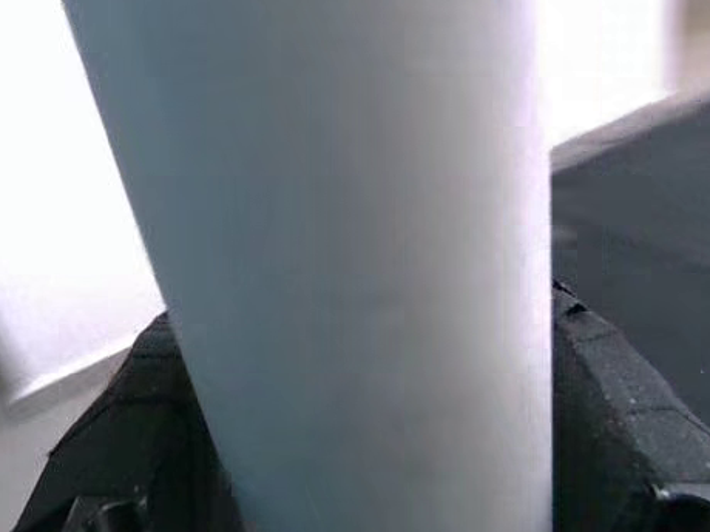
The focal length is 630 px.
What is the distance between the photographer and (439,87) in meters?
0.050

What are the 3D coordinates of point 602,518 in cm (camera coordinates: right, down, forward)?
(2.5, 2.6, 6.7)

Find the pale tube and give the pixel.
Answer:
[320, 236]

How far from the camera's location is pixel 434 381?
56 mm

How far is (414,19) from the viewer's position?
0.155ft

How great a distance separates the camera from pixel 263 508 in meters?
0.066

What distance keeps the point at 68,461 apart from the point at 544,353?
49 mm

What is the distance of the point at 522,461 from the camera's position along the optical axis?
63 millimetres

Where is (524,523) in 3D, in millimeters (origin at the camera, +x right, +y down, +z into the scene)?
(17, 27, 67)

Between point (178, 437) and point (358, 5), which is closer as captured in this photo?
point (358, 5)

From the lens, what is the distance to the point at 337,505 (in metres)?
0.062

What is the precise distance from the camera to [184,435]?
6.9cm

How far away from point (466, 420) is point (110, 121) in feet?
0.140

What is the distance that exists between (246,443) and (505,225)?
0.107 ft

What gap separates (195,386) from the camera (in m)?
0.063
